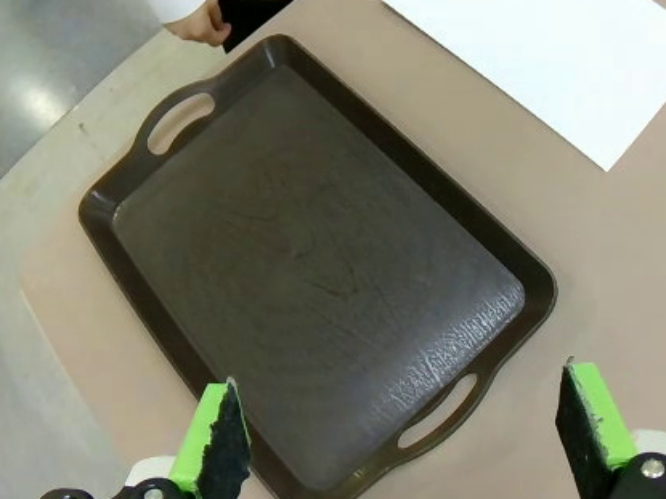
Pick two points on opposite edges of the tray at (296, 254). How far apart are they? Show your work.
Real span ≈ 29.1 cm
Edge pixels: (192, 389), (417, 149)
Span in the image = √((417 - 192)² + (389 - 149)²) = 329 px
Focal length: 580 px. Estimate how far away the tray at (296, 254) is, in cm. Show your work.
Distance from the camera = focal length × real span / span in the image = 580 × 29.1 / 329 = 51.3 cm
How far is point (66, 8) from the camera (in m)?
1.95
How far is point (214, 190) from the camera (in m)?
0.56
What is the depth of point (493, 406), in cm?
45.3
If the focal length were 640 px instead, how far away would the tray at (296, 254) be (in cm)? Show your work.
Distance from the camera = focal length × real span / span in the image = 640 × 29.1 / 329 = 56.6 cm
